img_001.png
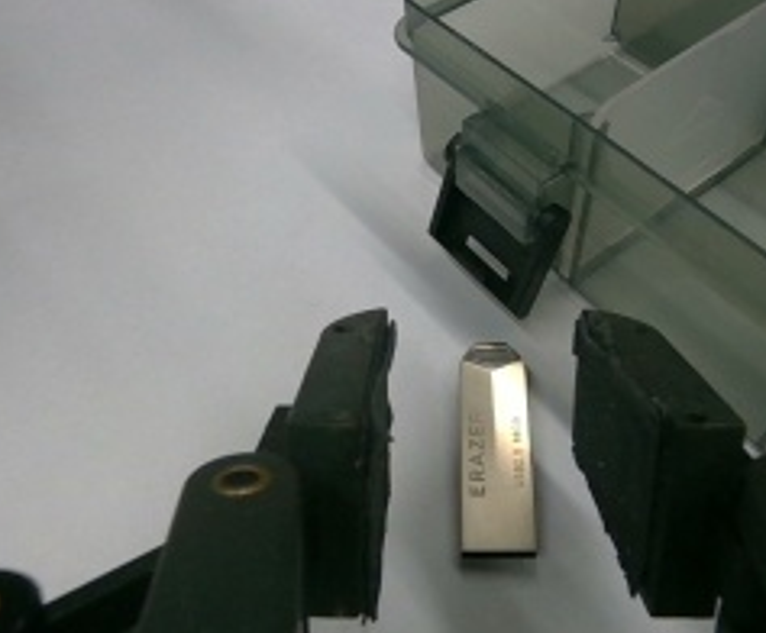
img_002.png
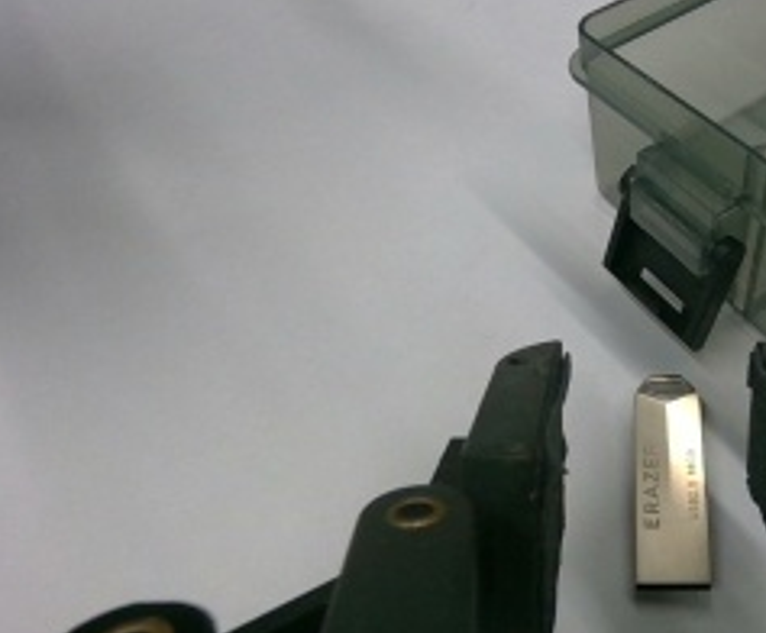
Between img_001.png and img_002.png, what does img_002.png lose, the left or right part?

right

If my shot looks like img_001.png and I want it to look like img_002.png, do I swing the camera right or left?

left

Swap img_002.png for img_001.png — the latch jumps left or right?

left

